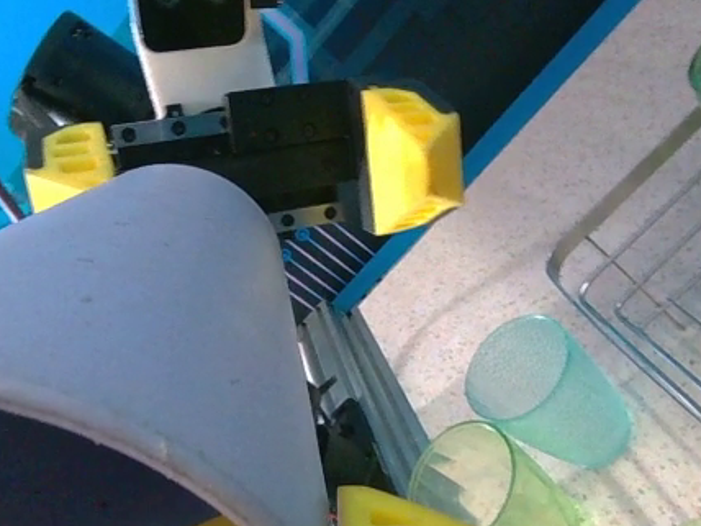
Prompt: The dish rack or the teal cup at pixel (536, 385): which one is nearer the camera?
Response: teal cup

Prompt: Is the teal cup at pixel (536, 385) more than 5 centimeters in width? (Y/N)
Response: Y.

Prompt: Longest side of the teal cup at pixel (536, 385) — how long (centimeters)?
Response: 11.4

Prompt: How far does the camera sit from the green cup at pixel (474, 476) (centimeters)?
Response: 40.7

